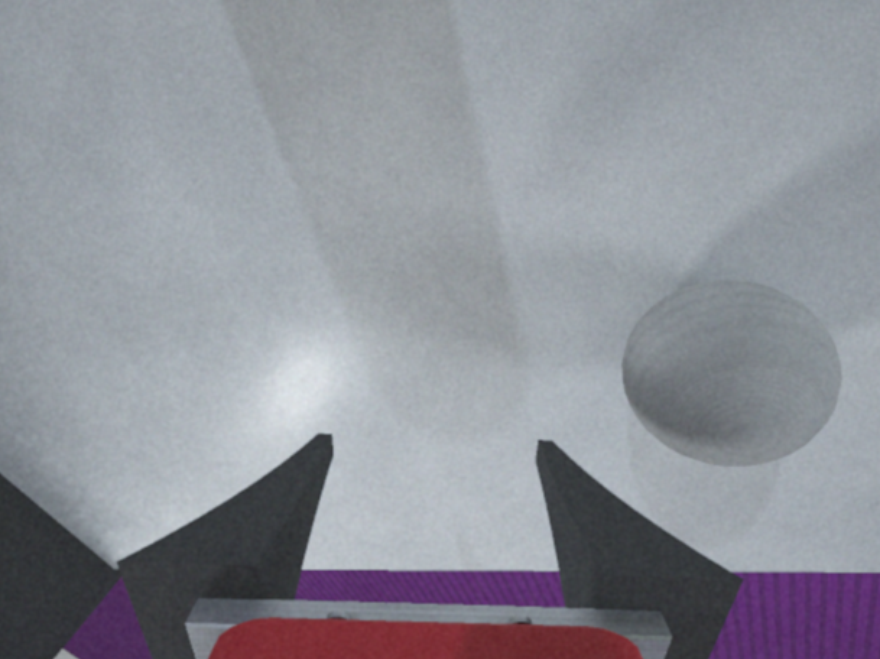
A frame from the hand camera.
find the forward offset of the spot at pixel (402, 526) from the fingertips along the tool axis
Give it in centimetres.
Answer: 8.6cm
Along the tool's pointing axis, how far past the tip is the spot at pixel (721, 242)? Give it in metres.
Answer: 0.026m
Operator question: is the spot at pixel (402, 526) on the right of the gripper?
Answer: No
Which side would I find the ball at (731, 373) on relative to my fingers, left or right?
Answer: Right
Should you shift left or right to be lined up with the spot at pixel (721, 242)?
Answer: Right
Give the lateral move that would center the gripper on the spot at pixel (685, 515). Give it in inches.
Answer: 4.7in to the right
